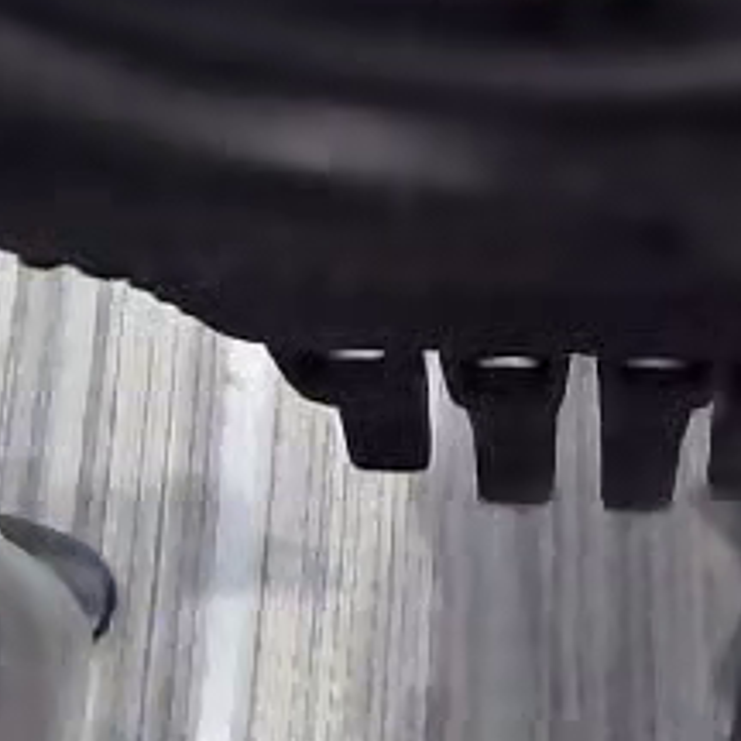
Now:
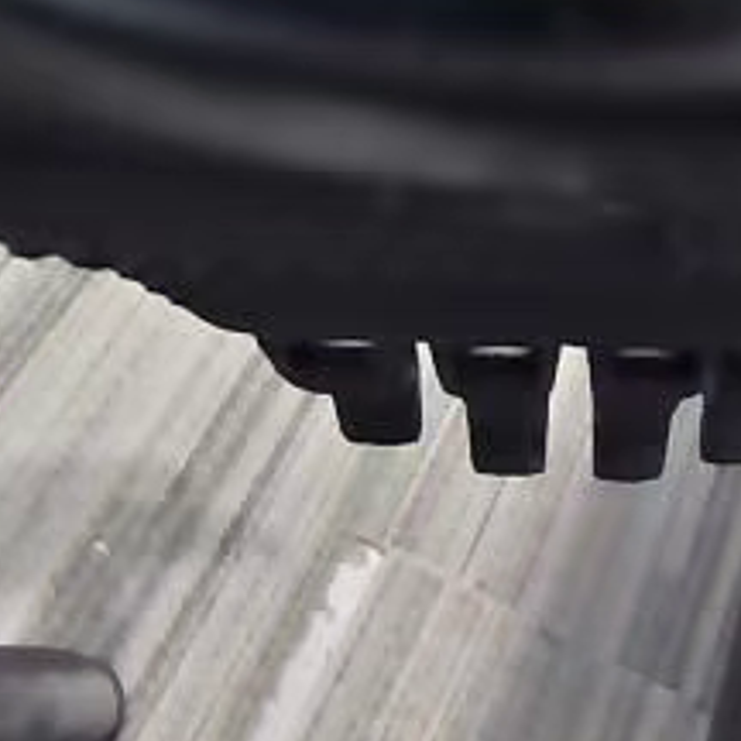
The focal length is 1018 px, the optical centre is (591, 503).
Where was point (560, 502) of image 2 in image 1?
hidden
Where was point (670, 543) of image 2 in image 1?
hidden
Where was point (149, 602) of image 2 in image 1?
[38, 470]
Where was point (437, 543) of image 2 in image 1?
hidden
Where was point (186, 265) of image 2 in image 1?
on the gripper
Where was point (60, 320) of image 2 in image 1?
out of view
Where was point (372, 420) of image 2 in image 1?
on the gripper
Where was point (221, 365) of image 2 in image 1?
out of view
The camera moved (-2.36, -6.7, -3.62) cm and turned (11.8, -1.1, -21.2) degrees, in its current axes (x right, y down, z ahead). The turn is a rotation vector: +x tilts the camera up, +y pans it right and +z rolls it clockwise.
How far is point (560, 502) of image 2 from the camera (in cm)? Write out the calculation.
Same point in image 1: hidden, so can't triangulate
Depth ≈ 69.5 cm
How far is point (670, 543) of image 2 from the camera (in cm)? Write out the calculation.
Same point in image 1: hidden, so can't triangulate
Depth ≈ 71.9 cm
